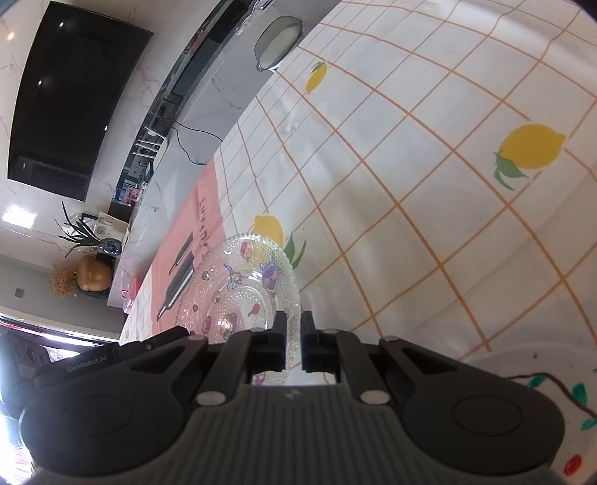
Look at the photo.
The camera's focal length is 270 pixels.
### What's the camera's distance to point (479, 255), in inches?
I'd say 4.6 inches.

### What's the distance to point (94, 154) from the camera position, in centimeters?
About 130.6 centimeters.

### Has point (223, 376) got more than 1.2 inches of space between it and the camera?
yes

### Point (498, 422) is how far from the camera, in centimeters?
Close to 3.9 centimeters.

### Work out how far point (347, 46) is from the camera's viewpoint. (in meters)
I'd estimate 0.234 meters.

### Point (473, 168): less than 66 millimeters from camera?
no

